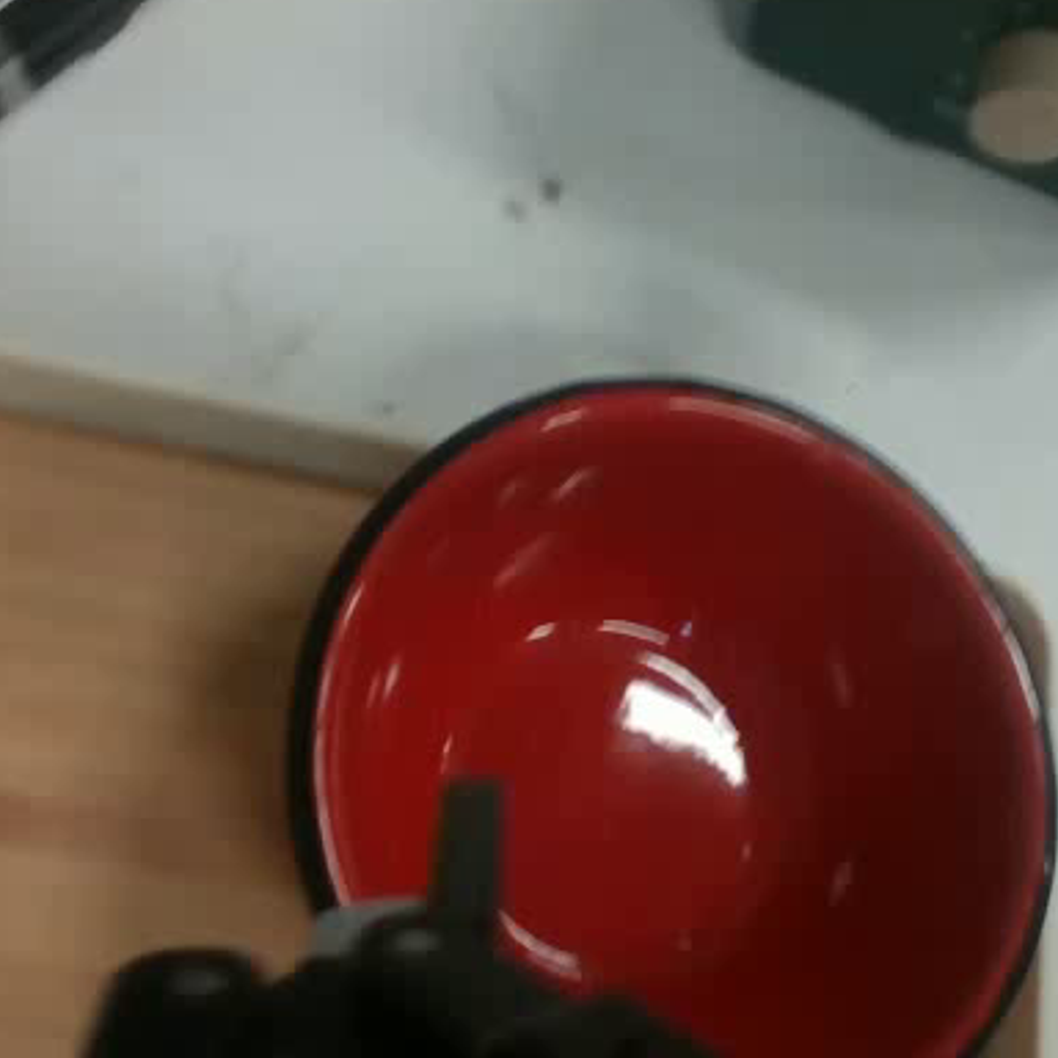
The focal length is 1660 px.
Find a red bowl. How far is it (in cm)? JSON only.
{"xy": [659, 607], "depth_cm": 38.8}
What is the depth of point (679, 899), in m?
0.377
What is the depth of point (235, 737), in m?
0.370
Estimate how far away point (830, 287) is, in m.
0.445
